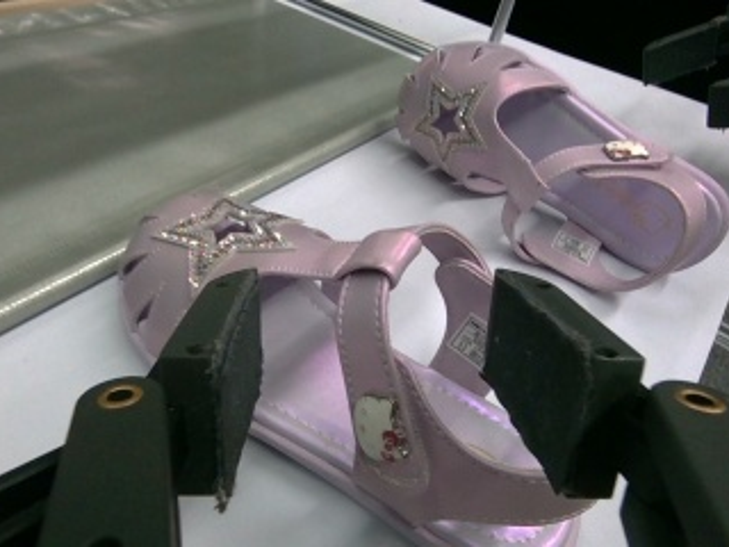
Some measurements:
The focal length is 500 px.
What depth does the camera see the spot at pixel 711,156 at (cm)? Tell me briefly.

Roughly 37.4 centimetres from the viewpoint.

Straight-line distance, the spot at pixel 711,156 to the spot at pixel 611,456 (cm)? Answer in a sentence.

I'd say 38.3 centimetres.

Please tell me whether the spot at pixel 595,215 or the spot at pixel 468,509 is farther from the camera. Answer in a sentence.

The spot at pixel 595,215, it's more distant.

